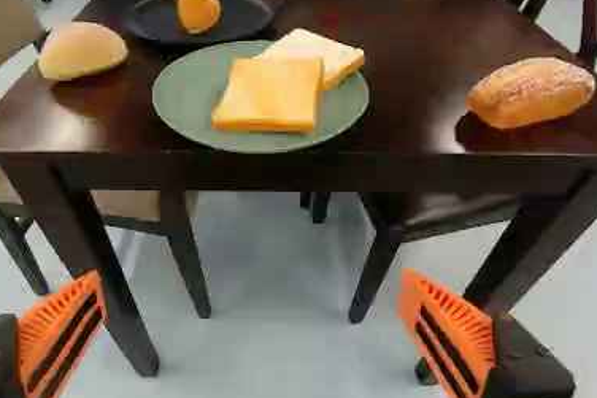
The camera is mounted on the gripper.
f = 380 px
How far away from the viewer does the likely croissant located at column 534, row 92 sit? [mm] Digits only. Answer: 392
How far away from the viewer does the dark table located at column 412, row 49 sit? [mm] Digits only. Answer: 564
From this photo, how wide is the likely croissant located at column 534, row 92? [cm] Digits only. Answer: 7.1
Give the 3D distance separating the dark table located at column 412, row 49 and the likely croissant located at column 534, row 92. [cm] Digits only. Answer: 21.4
